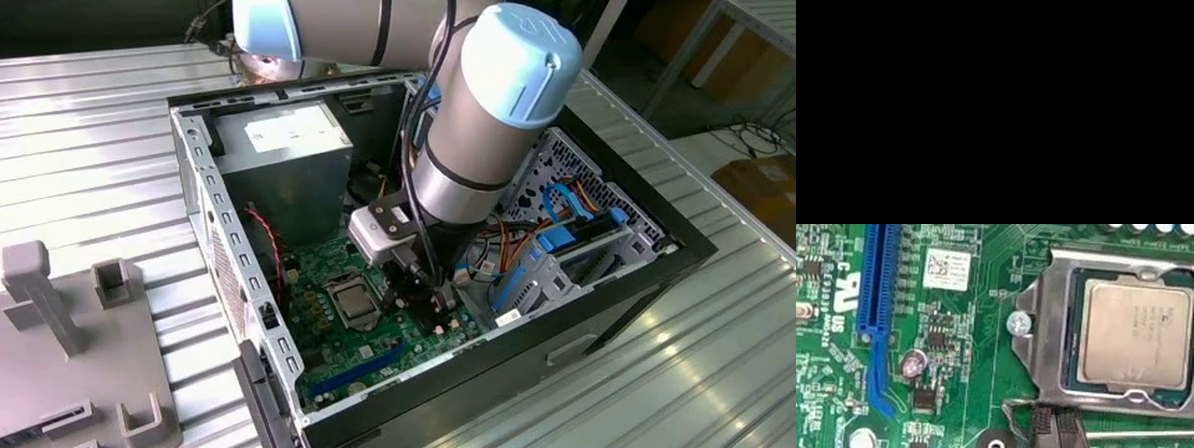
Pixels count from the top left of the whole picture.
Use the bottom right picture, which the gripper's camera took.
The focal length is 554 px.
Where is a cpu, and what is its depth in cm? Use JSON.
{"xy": [1140, 328], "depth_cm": 16.1}
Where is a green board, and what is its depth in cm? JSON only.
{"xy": [951, 320], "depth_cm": 16.4}
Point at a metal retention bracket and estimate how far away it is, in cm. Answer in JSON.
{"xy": [1047, 320], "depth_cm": 16.2}
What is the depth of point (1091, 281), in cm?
16.1
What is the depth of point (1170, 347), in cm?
16.2
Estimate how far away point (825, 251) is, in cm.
16.2
